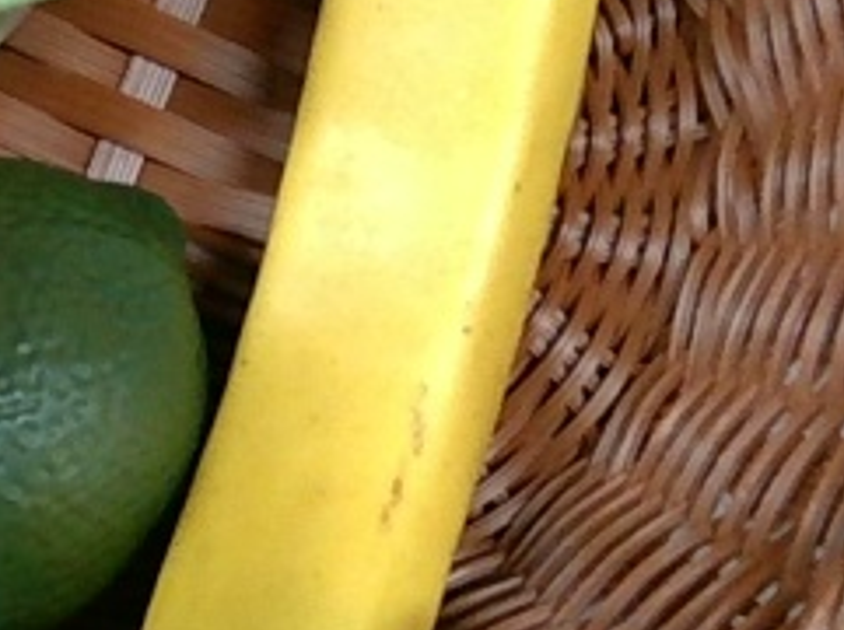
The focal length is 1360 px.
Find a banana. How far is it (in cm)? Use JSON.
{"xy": [295, 593], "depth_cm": 16.3}
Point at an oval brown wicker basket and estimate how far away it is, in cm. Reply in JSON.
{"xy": [796, 372], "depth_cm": 18.5}
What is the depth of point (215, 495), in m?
0.173
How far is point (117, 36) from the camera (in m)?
0.226
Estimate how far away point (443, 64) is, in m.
0.181
